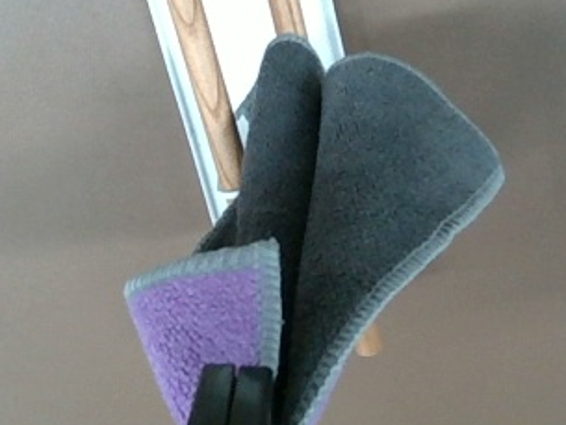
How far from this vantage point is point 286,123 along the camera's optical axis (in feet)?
0.738

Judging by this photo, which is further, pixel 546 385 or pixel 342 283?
pixel 546 385

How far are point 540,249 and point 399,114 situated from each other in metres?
0.301

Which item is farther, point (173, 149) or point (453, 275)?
point (453, 275)

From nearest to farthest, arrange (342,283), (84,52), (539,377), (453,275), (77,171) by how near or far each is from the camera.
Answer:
1. (342,283)
2. (84,52)
3. (77,171)
4. (453,275)
5. (539,377)

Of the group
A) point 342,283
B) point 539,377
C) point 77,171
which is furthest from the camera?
point 539,377

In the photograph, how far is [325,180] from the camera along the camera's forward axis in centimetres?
21.4

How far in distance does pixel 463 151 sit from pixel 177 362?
0.329 ft

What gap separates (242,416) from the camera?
0.139m

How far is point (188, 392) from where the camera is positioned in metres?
0.182

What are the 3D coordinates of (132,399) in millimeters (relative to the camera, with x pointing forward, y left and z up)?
(527, 108, -134)

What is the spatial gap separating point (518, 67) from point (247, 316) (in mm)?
325

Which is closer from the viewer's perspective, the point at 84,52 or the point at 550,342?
the point at 84,52

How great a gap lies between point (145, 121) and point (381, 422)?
0.909ft

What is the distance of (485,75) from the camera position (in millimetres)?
441

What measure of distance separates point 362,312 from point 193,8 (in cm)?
16.6

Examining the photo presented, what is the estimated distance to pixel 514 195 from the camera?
18.58 inches

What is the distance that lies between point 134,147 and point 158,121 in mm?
24

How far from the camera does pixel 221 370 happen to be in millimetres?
159

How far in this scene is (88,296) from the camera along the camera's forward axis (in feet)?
1.624

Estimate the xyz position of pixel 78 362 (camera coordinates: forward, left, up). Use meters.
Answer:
(0.515, 0.144, -0.106)

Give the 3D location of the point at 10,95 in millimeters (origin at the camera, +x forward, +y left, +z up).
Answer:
(441, 170, 73)

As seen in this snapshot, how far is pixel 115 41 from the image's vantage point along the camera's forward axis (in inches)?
16.93
